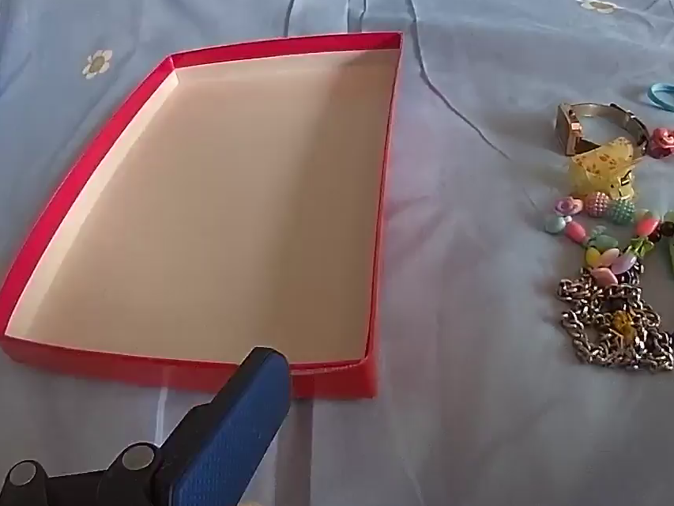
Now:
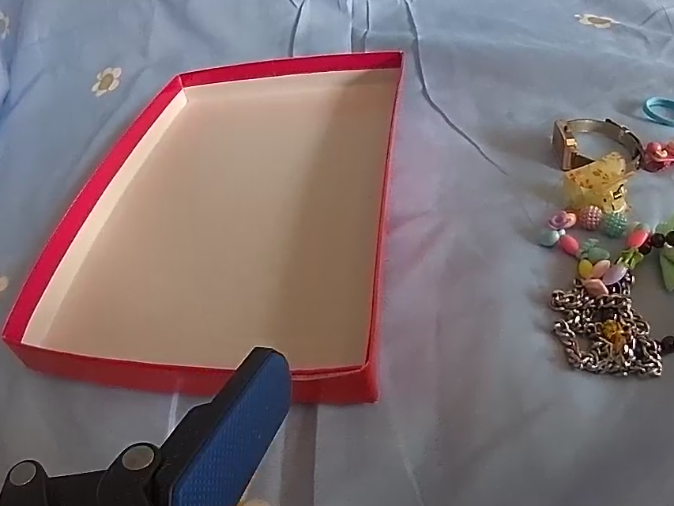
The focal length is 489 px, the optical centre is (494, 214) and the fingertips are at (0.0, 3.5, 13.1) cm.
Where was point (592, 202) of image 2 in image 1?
[599, 188]
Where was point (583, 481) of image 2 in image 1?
[592, 481]
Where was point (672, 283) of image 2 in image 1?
out of view
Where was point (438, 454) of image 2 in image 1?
[441, 454]
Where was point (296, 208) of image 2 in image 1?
[291, 193]
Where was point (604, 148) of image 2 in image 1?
[610, 133]
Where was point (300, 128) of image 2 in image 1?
[295, 110]
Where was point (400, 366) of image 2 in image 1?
[400, 360]
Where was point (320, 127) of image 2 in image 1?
[316, 109]
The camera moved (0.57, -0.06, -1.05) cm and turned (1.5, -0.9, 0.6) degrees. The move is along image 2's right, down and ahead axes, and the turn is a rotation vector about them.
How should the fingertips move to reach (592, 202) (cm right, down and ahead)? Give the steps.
Match in image 1: (599, 188)
Lens distortion: small
Corrected for the turn = (599, 188) rotated by (-1.5, 0.9, -0.6) degrees = (607, 200)
Shift in x = 607 - 592 = 15 px
Pixels from centre = 607 - 494 = 113 px
Depth = (focal length × move right - pixels from centre × move ahead) / shift = (489 × 0.57 - 113 × (-1.05)) / 15 = (278.73 - (-118.65)) / 15 = 397.38 / 15 = 26.5 cm
Right of the camera = (x - centre x) × depth / focal length = (592 - 494) × 26.5 / 489 = 5.3 cm
Down from the camera = (y - centre y) × depth / focal length = (202 - 214) × 26.5 / 489 = -0.7 cm
Offset = (right, down, depth) - fingertips = (5.3, -0.7, 26.5) - (0.0, 3.5, 13.1) = (5.3, -4.2, 13.4) cm
Would closing now pinch that exact spot? no
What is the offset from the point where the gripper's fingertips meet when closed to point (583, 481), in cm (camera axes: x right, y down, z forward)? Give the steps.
Match in image 1: (592, 481)
Lens distortion: too large to triangulate
Estimated depth ≈ 15.5 cm
Right of the camera ≈ 3.2 cm
Down from the camera ≈ 9.6 cm
Offset = (right, down, depth) - fingertips = (3.2, 9.6, 15.5) - (0.0, 3.5, 13.1) = (3.2, 6.1, 2.4) cm
Would closing now pinch that exact spot? no
